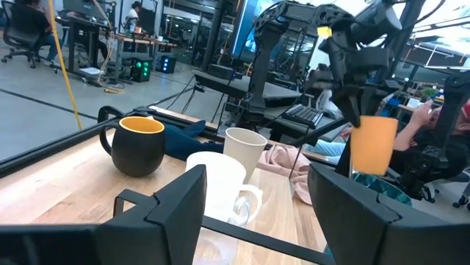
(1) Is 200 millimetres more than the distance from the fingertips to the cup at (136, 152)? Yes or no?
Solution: no
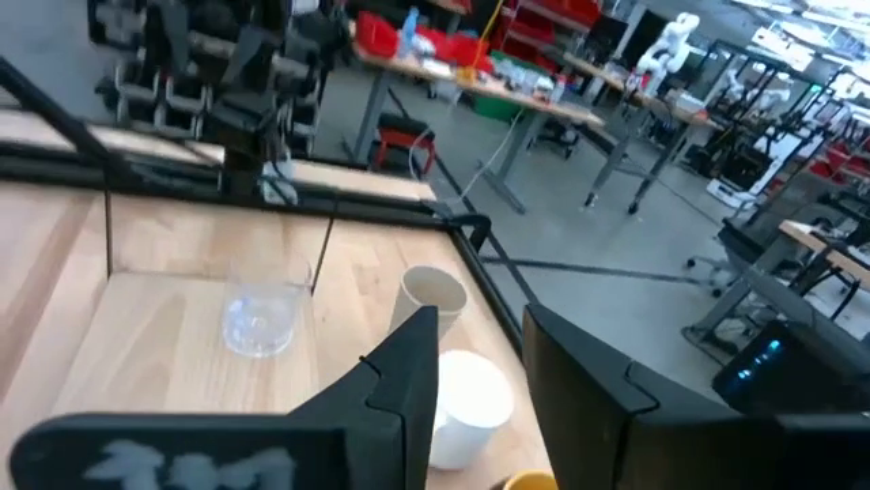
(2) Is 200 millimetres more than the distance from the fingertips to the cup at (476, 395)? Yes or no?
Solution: no
